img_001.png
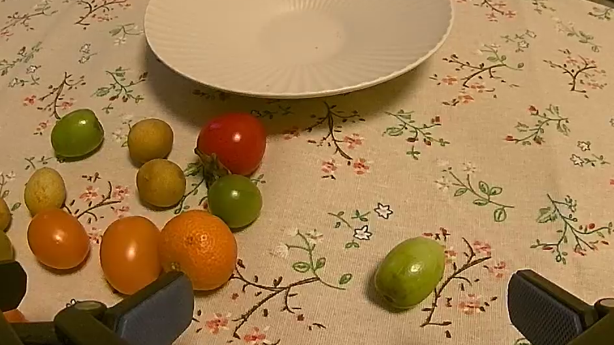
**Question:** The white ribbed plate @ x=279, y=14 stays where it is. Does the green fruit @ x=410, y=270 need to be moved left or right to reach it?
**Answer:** left

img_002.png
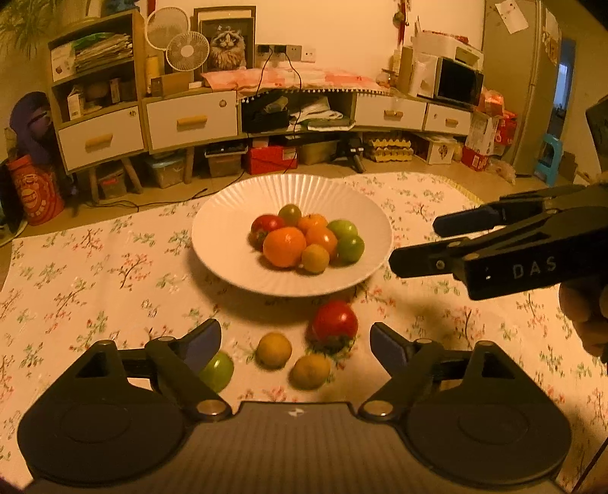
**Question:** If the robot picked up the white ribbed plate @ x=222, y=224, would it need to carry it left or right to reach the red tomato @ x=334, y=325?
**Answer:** right

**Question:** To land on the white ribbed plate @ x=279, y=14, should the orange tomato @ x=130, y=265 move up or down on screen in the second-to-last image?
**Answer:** up

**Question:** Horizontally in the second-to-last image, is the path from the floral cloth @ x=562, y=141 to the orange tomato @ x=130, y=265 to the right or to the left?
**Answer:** left

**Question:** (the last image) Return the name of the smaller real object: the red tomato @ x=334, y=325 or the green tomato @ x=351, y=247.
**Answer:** the green tomato

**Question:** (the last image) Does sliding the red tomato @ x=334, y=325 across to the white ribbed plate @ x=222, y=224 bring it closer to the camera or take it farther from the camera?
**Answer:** farther

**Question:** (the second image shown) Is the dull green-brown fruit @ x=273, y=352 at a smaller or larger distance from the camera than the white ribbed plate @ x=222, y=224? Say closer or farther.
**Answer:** closer

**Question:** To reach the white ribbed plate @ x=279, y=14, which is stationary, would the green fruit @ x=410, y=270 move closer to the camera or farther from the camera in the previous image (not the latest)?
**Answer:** farther

